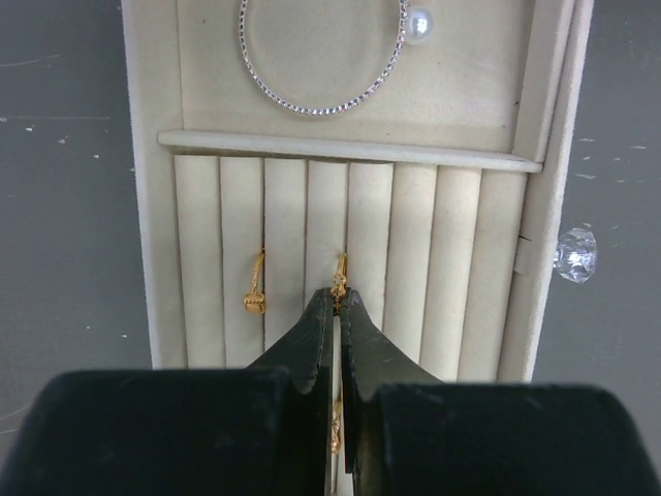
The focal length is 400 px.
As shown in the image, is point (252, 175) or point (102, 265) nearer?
point (252, 175)

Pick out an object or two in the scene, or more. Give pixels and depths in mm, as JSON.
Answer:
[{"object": "pearl bead", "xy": [418, 23], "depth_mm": 134}]

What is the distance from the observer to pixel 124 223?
0.535ft

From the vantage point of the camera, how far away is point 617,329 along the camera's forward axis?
0.525ft

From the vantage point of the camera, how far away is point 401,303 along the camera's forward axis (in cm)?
15.0

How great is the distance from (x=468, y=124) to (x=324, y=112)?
5.1cm

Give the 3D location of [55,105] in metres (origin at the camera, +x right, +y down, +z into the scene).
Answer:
(-0.108, -0.055, 0.153)

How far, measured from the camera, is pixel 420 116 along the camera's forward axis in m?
0.142

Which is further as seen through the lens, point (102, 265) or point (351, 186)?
point (102, 265)

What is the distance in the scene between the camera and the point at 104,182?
0.159m

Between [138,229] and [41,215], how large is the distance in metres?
0.042

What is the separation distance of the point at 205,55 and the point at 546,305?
0.524ft

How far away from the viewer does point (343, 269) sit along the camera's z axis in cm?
14.6

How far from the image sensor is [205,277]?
0.152 metres

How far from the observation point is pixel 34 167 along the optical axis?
160mm

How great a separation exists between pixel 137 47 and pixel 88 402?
122mm

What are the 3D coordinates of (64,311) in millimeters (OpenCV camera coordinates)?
(-119, 27, 175)

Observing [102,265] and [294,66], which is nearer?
[294,66]
